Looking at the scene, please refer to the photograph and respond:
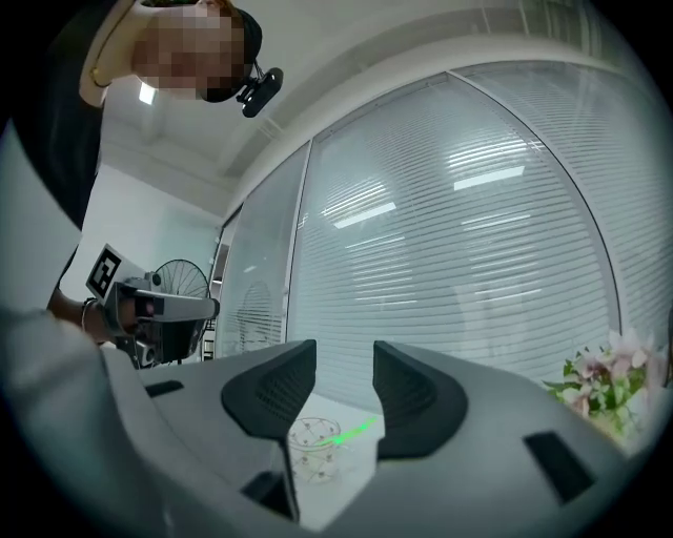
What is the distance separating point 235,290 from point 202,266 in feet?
4.141

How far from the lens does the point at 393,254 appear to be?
18.43 inches

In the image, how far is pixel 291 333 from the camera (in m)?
0.608

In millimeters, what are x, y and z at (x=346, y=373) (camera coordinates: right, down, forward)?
(25, 336, 441)

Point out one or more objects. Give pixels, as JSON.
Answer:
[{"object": "cup", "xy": [312, 447]}]

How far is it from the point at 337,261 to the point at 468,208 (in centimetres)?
45.9

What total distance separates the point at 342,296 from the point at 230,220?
2171 millimetres

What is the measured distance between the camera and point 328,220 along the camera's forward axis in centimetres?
67.6

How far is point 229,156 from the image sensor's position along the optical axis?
6.325 ft

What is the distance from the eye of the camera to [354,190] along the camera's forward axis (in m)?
0.640

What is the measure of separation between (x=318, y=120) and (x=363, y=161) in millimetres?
992

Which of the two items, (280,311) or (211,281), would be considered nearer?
(280,311)

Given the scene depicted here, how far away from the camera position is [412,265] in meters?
0.426

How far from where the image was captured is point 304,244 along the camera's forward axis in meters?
0.719

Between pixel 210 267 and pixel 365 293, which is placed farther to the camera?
pixel 210 267

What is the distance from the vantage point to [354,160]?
70.2 cm

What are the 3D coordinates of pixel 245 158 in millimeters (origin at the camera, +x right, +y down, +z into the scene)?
(-1533, -1787, 2112)

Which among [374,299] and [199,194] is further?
[199,194]
